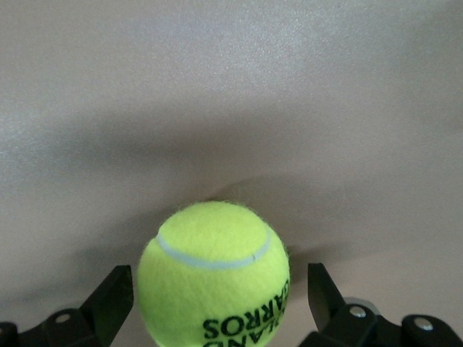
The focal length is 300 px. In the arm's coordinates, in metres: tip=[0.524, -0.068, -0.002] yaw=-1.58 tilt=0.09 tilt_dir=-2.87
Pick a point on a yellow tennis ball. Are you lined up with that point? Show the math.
Yellow tennis ball: pixel (214, 271)
Where the gripper would land: (220, 269)
Gap right in the picture: about 0.000 m
Gap up in the picture: about 0.030 m
Picture right, in the arm's axes = (cos(yaw), sin(yaw)) = (cos(-1.58), sin(-1.58)) = (-0.009, -1.000)
Picture up, in the arm's axes = (-sin(yaw), cos(yaw)) = (1.000, -0.009)
Move = gap right * picture right + gap up * picture up = 0.000 * (-0.009, -1.000) + 0.030 * (1.000, -0.009) = (0.030, 0.000) m
New position = tip + move = (0.524, -0.068) + (0.030, 0.000) = (0.554, -0.068) m
Distance to move = sqrt(0.030^2 + 0.000^2) = 0.030 m
Lined up (within 0.02 m)? 0.030 >= 0.02, so no
